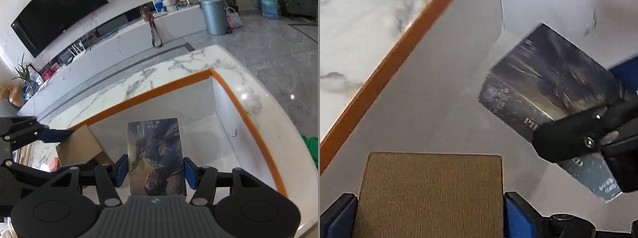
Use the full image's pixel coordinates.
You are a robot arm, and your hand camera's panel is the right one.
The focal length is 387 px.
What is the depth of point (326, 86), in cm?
37.0
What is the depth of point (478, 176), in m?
0.137
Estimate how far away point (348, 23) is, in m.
0.410
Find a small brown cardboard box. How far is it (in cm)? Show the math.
Position in the image: (429, 222)
Opposite edges: (355, 220), (502, 226)
Size in pixels = √((502 - 355)² + (226 - 220)²) = 147 px
Physical size ≈ 5.0 cm
Distance from the camera = focal length · physical size / size in pixels = 387 · 5.0 / 147 = 13.2 cm
